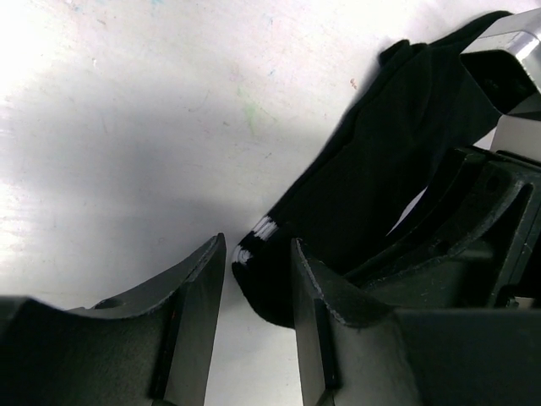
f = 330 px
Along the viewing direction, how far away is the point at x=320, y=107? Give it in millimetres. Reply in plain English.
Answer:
It's about 167 mm away.
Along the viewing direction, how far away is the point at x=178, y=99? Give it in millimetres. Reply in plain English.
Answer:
It's about 129 mm away.
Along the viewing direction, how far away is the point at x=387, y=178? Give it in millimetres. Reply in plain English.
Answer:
It's about 197 mm away.
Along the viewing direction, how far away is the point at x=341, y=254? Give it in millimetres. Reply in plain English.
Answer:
It's about 194 mm away.
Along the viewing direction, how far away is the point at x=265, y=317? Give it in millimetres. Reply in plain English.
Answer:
It's about 175 mm away.
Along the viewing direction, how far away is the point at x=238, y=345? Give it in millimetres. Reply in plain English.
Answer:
It's about 174 mm away.
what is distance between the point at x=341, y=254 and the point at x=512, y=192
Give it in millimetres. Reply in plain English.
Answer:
Around 91 mm, point to point.
